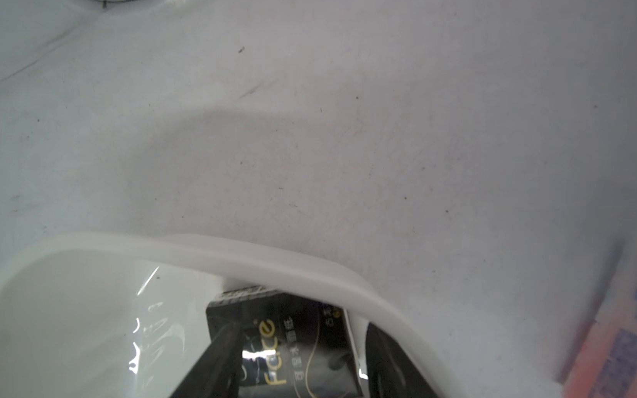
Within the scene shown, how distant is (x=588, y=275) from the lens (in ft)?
0.404

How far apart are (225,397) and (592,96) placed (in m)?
0.184

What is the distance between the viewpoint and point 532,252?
12.5cm

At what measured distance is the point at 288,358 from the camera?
0.110m

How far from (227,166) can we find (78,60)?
10.8cm

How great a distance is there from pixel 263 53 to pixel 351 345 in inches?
5.36

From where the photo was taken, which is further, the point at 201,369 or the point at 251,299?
the point at 251,299

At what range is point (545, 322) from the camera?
0.412ft

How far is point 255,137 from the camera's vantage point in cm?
13.4

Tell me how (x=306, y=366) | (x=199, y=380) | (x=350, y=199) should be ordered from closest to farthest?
(x=199, y=380) < (x=306, y=366) < (x=350, y=199)

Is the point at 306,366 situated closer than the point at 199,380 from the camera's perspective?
No

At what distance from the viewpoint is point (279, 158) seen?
0.134 meters

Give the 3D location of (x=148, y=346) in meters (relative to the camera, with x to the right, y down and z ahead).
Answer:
(-0.093, 0.075, 0.139)

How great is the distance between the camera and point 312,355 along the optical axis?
0.109 metres

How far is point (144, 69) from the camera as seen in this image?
5.44 inches

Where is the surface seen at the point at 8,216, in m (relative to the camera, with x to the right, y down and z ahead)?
(-0.189, 0.010, 0.148)

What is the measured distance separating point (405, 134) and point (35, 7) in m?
0.224

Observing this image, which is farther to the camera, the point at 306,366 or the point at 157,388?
the point at 157,388

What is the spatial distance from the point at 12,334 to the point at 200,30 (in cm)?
14.4

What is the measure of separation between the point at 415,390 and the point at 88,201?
180mm

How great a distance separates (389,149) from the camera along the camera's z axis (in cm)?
12.9

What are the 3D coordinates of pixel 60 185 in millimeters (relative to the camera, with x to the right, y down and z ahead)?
(-152, -7, 145)

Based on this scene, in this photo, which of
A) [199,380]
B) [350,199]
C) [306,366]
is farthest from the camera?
[350,199]
